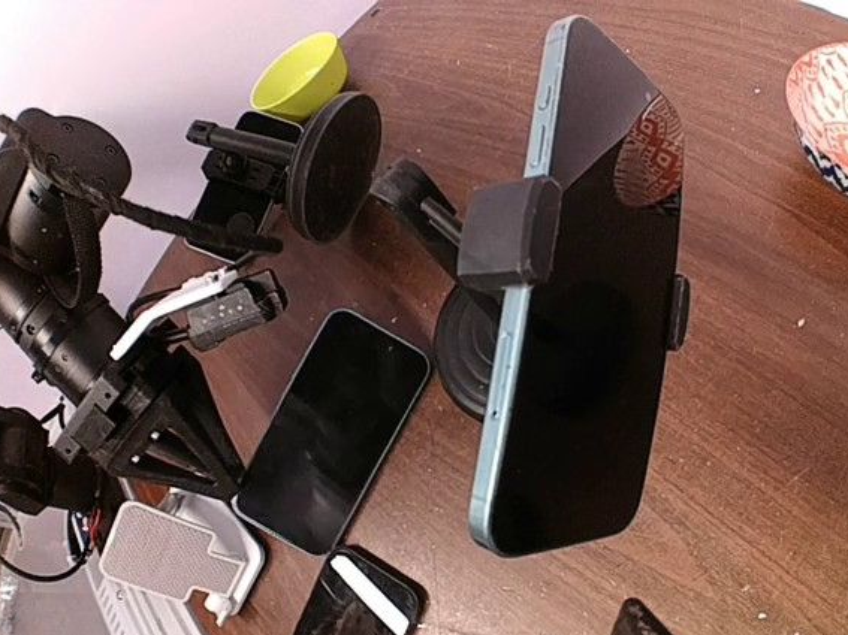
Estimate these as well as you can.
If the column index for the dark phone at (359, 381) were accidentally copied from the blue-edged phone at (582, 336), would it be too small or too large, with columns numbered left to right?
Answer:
too large
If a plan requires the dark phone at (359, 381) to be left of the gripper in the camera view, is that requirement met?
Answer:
yes
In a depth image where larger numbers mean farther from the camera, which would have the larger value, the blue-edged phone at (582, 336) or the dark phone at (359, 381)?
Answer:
the dark phone
